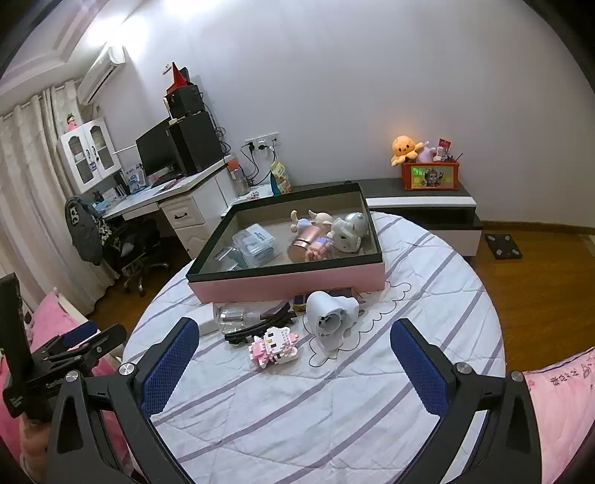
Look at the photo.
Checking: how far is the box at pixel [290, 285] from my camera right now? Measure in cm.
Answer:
approximately 29.2 cm
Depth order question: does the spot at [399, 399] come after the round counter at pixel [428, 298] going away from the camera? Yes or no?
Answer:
no
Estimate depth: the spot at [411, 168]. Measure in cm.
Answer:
approximately 101.6 cm
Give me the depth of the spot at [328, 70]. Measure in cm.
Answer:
approximately 97.6 cm
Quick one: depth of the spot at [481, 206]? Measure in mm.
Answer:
approximately 1147 mm
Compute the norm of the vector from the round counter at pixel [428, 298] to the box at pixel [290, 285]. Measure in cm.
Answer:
approximately 17.6 cm
